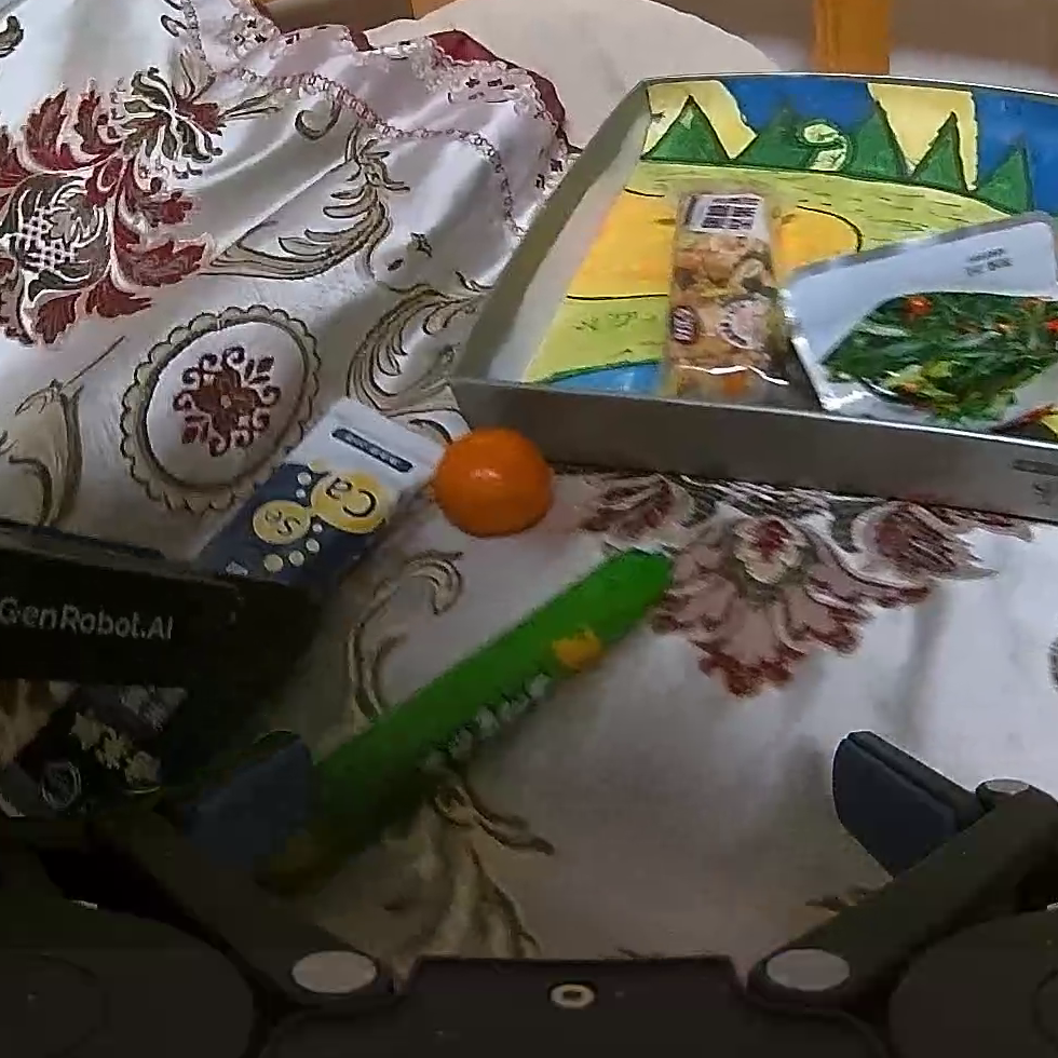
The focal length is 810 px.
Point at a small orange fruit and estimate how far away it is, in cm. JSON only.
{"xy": [494, 479], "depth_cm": 22.8}
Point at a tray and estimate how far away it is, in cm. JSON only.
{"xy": [794, 446], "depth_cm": 21.9}
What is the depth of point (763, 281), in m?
0.26
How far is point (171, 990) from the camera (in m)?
0.05
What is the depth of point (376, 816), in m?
0.17
